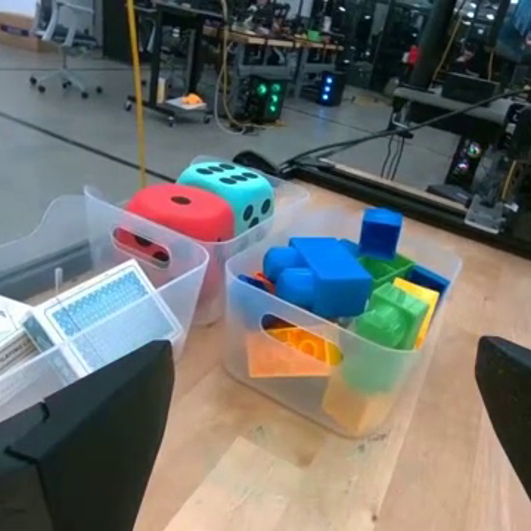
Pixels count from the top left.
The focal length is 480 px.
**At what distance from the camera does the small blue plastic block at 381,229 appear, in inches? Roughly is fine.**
About 15 in.

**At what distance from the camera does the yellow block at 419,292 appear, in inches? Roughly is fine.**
About 13 in.

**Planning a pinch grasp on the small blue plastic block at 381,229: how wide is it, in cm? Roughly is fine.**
About 3 cm.

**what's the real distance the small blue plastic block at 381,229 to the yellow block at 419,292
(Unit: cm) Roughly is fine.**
About 6 cm.

